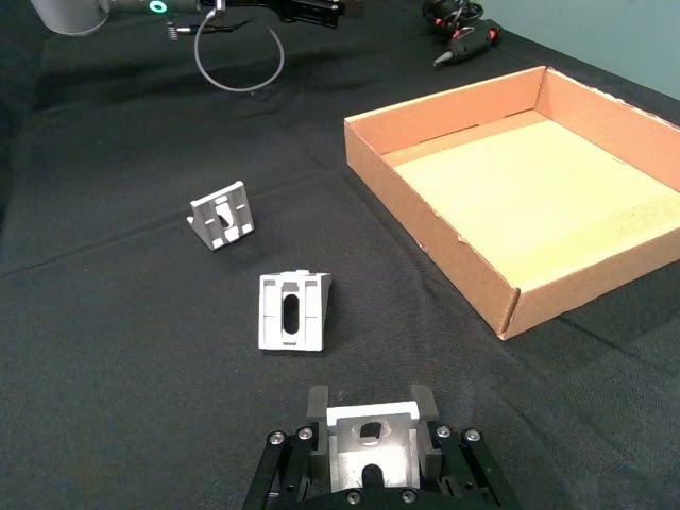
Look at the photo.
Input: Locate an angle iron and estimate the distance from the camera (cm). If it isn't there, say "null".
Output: (370, 437), 15.3 centimeters
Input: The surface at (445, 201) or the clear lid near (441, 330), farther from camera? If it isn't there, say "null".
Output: null
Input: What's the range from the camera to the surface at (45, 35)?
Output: 63.2 centimeters, roughly.
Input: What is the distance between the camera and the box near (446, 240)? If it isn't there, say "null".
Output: It's 24.0 centimeters away.
